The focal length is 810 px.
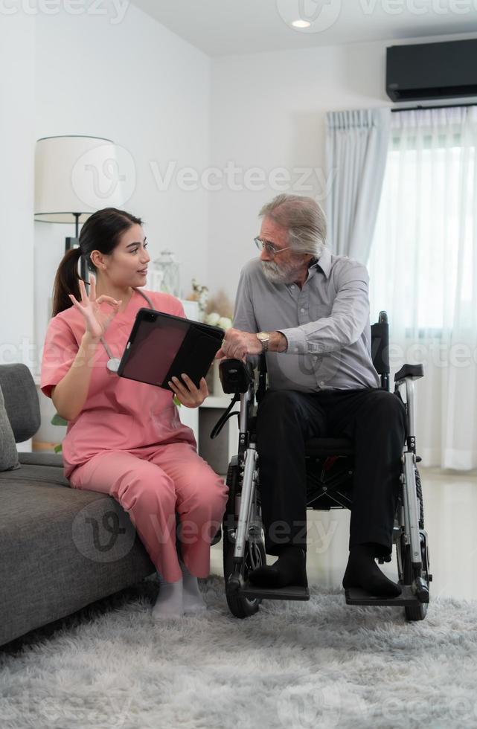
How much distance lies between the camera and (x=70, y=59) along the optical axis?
153 inches

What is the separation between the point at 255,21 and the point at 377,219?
4.42 ft

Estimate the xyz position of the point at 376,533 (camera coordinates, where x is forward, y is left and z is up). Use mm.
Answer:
(2004, -342, -419)

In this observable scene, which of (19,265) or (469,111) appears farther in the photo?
(469,111)

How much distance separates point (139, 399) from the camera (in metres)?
2.26

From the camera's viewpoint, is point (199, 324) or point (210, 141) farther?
point (210, 141)

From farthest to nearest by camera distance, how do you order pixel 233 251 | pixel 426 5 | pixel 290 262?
pixel 233 251 > pixel 426 5 > pixel 290 262

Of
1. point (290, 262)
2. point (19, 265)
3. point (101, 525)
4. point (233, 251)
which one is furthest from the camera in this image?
point (233, 251)

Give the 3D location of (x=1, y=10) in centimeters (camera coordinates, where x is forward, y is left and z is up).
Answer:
(298, 87, 130)

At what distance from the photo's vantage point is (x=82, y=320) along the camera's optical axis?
230cm

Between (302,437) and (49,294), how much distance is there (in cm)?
198

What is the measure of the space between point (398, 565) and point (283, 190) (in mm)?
3430

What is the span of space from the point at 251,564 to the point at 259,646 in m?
0.29

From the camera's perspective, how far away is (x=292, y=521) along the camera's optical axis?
2.03 metres

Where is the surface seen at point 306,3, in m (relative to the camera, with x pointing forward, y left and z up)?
(4.41, -0.37, 1.97)

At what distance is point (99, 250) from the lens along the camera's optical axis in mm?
2332

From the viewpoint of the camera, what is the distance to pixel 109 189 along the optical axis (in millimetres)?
3350

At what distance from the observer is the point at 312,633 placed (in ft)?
6.39

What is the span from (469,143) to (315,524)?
256 cm

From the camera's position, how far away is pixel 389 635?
1.95 m

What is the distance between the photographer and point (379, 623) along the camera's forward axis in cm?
204

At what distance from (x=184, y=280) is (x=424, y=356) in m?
1.55

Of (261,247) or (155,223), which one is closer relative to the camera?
(261,247)
